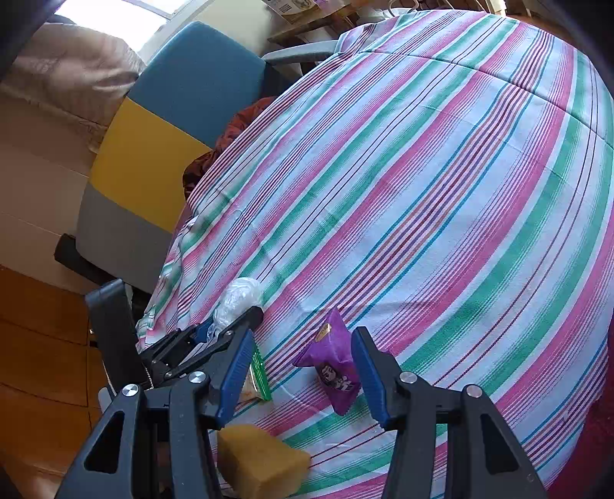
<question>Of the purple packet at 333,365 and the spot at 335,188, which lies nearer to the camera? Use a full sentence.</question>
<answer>Comparing the purple packet at 333,365 with the spot at 335,188, the nearer to the camera is the purple packet at 333,365.</answer>
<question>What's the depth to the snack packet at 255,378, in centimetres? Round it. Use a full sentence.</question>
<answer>The snack packet at 255,378 lies at roughly 19 cm from the camera.</answer>
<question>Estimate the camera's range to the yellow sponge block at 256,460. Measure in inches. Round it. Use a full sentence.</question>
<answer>From the lens, the yellow sponge block at 256,460 is about 5 in away.</answer>
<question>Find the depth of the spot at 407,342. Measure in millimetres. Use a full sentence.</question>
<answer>Seen from the camera, the spot at 407,342 lies at a depth of 139 mm.</answer>
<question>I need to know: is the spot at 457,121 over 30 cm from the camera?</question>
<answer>No</answer>
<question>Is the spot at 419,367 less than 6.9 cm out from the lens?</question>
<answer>No</answer>
